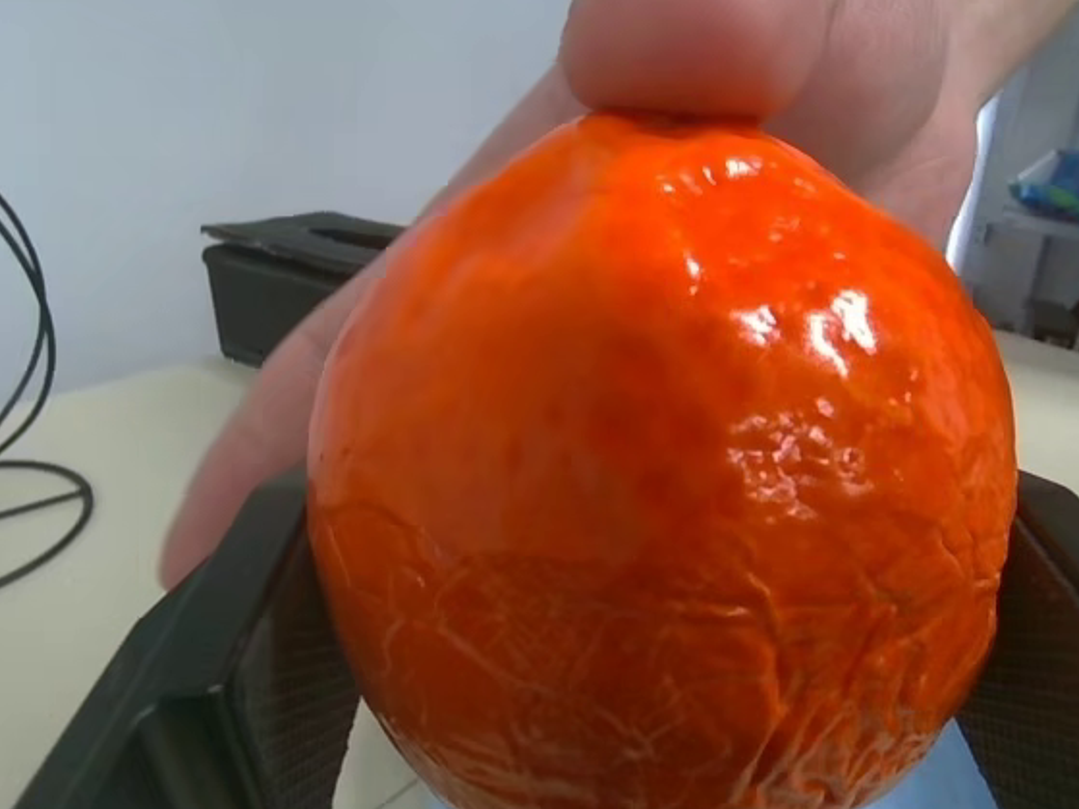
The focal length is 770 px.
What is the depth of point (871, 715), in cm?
6.3
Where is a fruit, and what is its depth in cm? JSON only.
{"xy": [663, 474], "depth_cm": 5.5}
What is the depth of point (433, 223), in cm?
6.9
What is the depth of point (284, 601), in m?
0.066
